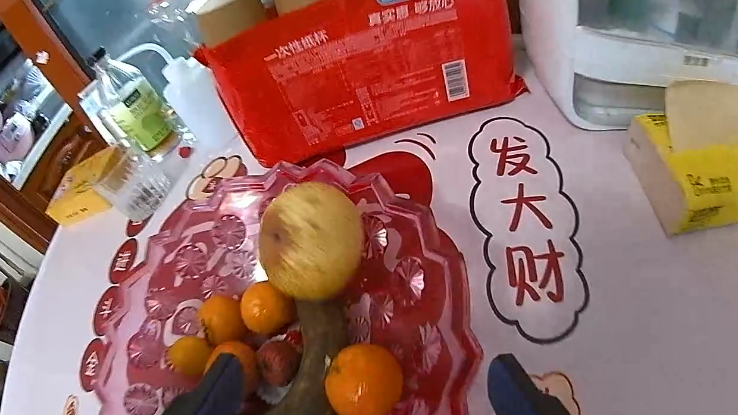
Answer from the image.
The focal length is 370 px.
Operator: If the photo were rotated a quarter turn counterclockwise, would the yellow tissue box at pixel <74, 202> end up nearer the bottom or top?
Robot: bottom
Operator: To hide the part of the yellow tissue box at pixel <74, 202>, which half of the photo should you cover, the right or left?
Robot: left
